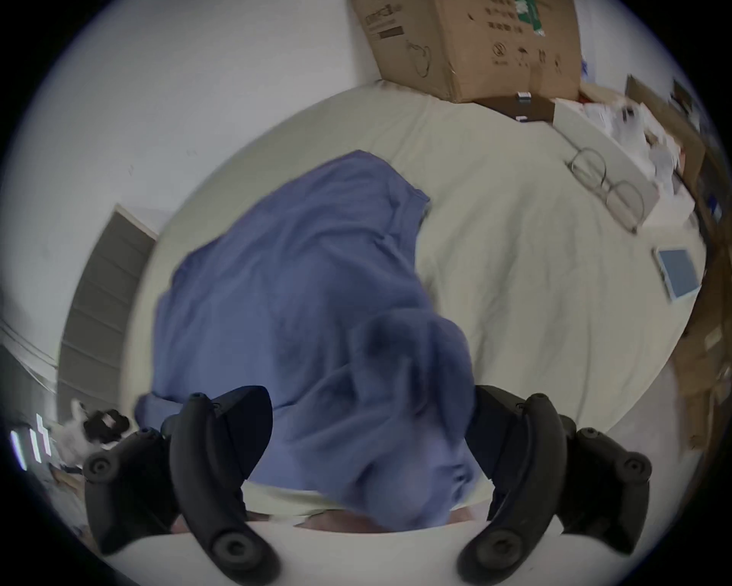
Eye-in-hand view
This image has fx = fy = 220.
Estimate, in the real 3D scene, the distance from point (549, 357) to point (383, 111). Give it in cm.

54.4 centimetres

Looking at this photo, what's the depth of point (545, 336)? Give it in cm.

13.6 centimetres

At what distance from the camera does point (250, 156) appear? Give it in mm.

523 millimetres

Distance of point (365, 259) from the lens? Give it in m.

0.212 metres

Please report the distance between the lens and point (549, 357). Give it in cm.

12.8 centimetres

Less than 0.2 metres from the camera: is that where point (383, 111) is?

No

